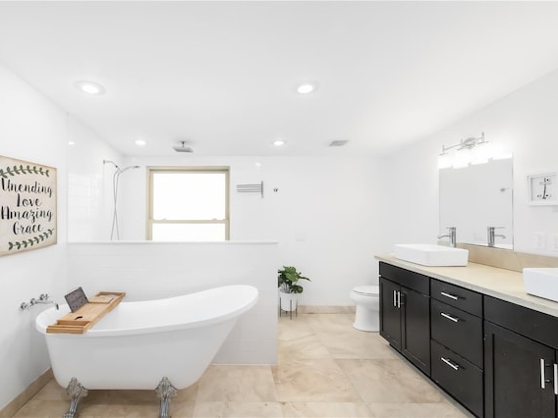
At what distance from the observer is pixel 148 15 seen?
4.28 ft

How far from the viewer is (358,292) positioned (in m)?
3.33

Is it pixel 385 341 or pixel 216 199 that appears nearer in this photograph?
pixel 385 341

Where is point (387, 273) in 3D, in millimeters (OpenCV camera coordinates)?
(1067, 633, 2844)

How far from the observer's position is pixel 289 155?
408cm

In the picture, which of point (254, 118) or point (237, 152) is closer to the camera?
point (254, 118)

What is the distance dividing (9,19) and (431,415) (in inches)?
129

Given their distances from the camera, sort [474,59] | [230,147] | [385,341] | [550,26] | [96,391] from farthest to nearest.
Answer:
[230,147]
[385,341]
[96,391]
[474,59]
[550,26]

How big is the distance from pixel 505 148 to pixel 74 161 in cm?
372

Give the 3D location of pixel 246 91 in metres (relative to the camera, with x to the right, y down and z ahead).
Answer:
(-0.24, -0.86, 2.08)

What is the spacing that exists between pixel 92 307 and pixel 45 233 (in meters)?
0.68

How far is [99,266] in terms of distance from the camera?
8.22 feet

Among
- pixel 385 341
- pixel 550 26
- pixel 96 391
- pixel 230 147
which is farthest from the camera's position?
pixel 230 147

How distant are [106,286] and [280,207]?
2.33m

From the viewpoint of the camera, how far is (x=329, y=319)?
379cm

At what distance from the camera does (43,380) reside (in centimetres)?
214

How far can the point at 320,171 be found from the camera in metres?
4.15

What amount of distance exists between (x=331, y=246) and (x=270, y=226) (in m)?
0.92

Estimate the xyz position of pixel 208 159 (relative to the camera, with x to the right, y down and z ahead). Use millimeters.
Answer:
(-1011, -713, 4084)

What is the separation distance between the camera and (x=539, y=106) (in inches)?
80.2

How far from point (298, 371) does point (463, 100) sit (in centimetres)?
260

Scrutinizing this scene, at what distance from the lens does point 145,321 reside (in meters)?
2.35

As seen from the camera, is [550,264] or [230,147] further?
[230,147]
